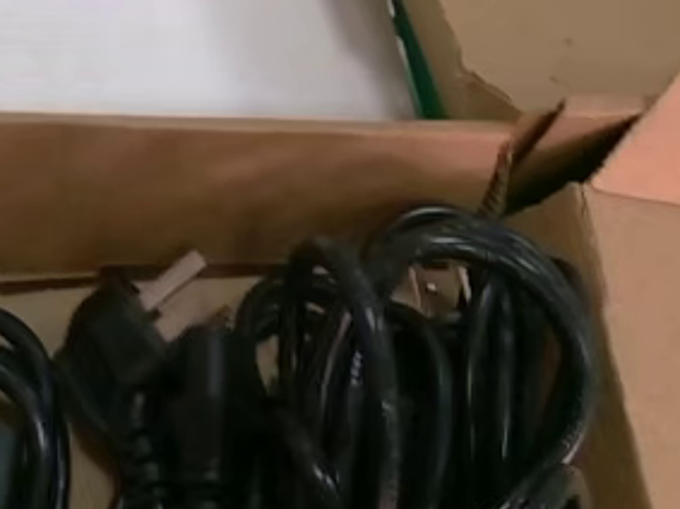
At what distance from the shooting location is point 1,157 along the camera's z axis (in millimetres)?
230

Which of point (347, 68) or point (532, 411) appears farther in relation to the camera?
point (347, 68)

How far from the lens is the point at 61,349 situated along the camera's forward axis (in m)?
0.25

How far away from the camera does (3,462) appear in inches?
8.87

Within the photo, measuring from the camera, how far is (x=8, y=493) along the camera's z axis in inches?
8.78

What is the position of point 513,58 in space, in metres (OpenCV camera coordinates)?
(0.064, -0.073, 0.356)

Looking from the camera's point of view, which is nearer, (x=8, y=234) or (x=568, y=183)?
(x=8, y=234)

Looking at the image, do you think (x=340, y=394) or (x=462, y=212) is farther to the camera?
(x=462, y=212)

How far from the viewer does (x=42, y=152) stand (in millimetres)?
233

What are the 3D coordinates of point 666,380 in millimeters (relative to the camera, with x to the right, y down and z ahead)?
(97, 38, 284)

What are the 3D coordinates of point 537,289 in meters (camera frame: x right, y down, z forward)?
(0.051, 0.009, 0.251)

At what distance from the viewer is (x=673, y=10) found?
15.66 inches

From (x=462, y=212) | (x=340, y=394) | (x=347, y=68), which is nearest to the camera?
(x=340, y=394)

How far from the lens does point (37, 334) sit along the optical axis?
0.26 m

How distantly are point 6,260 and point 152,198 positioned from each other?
45 millimetres

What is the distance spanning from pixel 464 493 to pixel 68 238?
0.13 metres

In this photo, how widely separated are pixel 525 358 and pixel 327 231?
71 mm

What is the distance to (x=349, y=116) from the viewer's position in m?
0.33

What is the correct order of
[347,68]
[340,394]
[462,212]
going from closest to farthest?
[340,394] < [462,212] < [347,68]

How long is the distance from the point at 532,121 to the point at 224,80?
0.346 ft

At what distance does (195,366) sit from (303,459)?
3.7cm

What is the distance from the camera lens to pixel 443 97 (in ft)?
1.03

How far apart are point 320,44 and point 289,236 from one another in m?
0.09
